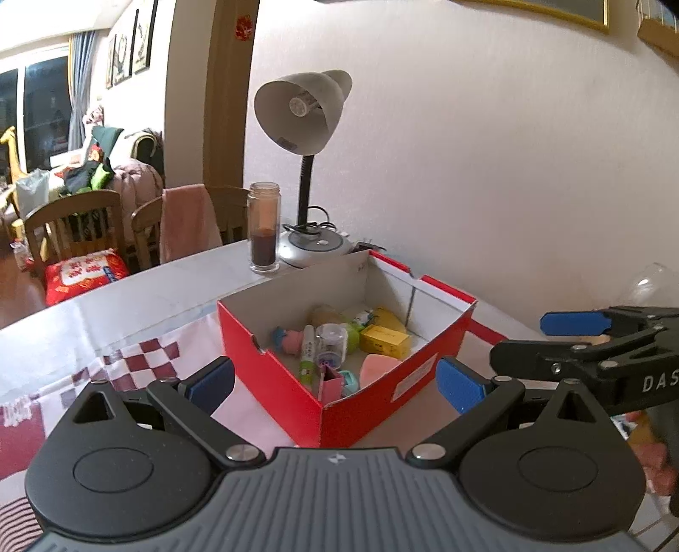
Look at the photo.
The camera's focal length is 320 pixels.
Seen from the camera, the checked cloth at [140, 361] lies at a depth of 383 mm.
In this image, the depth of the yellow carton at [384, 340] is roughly 431 mm.
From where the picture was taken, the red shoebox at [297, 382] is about 267 mm away.
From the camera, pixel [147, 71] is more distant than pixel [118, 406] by 1569 mm.
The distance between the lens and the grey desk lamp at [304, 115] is 459 mm.
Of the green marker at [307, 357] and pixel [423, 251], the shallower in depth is the green marker at [307, 357].
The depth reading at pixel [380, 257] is 519 mm.
